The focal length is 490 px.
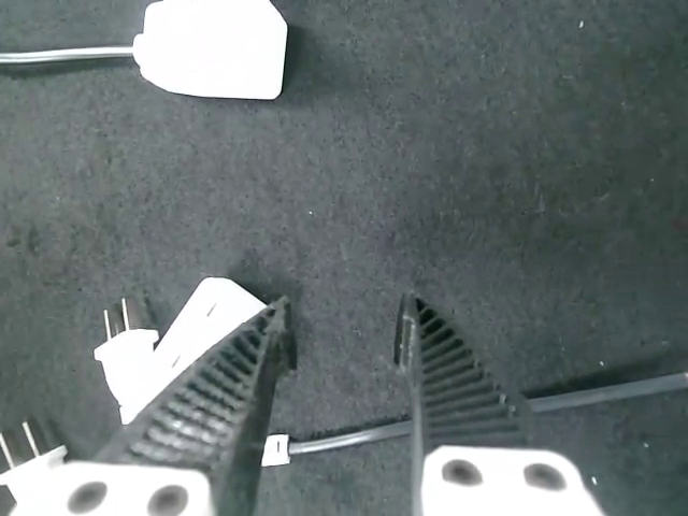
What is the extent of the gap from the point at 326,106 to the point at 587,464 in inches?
5.77

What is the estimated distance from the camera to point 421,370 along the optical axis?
0.109 metres

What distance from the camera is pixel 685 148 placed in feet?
0.489

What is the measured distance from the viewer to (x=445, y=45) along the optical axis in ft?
0.544

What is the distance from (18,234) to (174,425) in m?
0.161

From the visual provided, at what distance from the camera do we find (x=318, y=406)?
0.571 feet

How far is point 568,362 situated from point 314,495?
0.098 m

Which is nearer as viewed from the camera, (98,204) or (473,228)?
(473,228)

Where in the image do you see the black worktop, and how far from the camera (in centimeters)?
[516, 161], 16.0 centimeters

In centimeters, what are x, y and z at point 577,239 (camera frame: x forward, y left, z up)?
(15.6, -7.6, 0.4)

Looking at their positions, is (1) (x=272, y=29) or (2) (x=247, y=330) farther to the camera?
(1) (x=272, y=29)

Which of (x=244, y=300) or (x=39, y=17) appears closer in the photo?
(x=244, y=300)

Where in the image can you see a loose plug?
(124, 348)

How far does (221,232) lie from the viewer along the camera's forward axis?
0.183m

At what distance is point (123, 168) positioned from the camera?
19.3 centimetres

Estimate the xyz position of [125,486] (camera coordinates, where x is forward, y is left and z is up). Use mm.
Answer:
(74, 32, -36)

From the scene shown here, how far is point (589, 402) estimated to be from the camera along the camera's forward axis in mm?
154

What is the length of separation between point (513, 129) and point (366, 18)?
0.211 ft

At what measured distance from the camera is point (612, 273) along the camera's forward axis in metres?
0.153
